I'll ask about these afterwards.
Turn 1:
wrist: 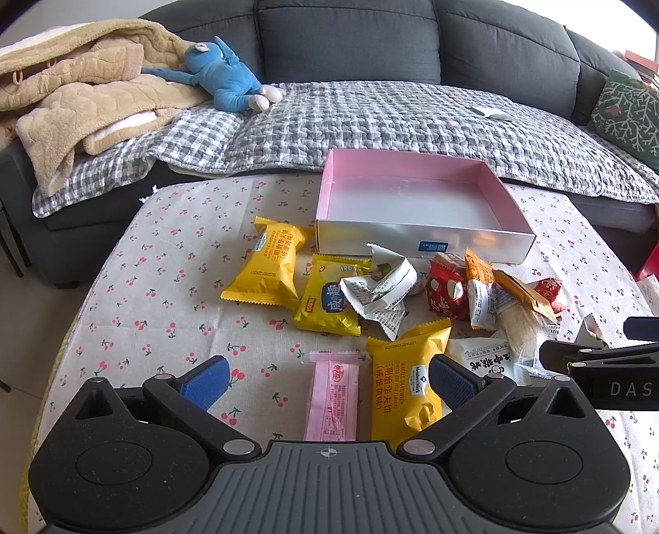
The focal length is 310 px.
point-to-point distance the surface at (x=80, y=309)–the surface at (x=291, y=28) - 91.9 cm.
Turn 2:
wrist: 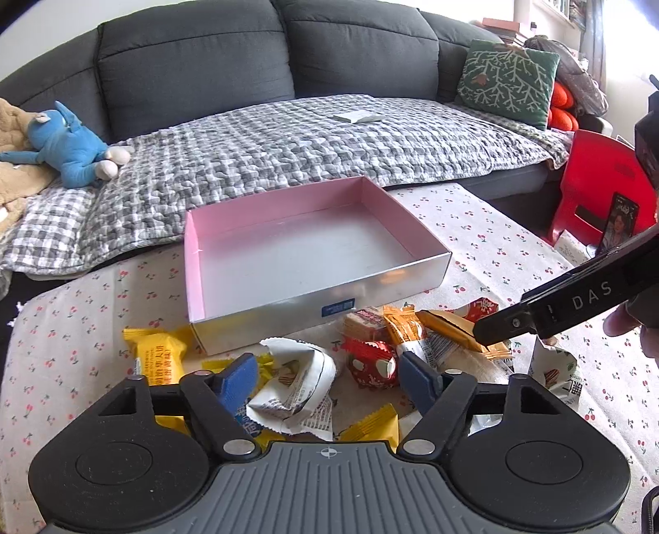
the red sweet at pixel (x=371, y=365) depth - 21.0 cm.
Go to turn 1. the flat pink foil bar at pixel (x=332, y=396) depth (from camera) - 21.0 cm.
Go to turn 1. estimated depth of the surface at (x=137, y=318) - 28.8 cm.
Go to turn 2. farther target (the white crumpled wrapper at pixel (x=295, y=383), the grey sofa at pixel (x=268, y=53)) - The grey sofa.
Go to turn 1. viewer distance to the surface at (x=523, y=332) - 21.9 cm.
